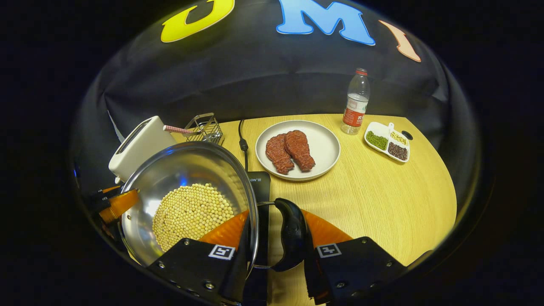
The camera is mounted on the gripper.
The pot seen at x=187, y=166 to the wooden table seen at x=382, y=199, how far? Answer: Approx. 40.1cm
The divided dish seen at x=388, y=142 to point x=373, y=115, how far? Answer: Approx. 21.6cm
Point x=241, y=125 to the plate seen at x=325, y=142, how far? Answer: Approx. 29.3cm
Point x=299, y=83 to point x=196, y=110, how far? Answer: Approx. 37.8cm
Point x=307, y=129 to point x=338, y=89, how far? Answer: Approx. 22.1cm
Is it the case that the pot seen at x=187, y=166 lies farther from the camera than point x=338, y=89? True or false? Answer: False
